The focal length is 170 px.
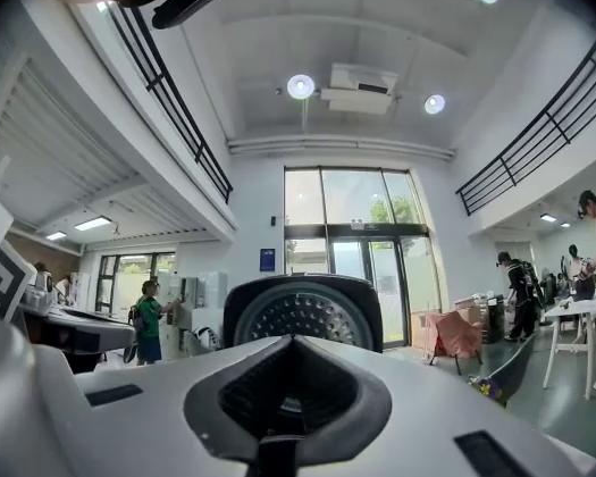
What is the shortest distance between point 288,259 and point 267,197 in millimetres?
1483

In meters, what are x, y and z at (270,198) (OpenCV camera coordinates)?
(-0.605, -0.906, 3.789)

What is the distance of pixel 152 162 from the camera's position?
1323 mm

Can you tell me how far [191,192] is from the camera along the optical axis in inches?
79.27

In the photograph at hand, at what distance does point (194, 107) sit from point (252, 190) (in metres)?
2.05

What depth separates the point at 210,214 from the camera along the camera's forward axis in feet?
8.27

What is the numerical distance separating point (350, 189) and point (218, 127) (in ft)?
11.15

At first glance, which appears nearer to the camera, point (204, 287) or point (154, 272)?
point (204, 287)

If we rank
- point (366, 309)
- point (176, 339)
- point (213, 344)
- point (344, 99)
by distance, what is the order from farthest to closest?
point (344, 99), point (176, 339), point (213, 344), point (366, 309)

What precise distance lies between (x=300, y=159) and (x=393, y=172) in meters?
2.59

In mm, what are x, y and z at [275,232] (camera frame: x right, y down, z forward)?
(-463, -131, 3488)

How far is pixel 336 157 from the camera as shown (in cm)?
417.8

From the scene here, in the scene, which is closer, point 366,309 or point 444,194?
point 366,309

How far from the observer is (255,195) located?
3798 mm

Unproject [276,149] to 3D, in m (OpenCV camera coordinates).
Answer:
(-0.518, -2.197, 4.003)

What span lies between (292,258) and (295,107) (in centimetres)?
369.3

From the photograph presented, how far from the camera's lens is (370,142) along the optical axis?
12.620ft

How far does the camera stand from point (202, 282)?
2.77 meters

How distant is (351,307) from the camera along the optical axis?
246 millimetres

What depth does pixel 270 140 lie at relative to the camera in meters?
3.83

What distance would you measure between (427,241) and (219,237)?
469.0 centimetres

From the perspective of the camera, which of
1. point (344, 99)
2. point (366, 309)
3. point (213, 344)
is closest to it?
point (366, 309)

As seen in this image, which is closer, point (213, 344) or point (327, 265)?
point (213, 344)
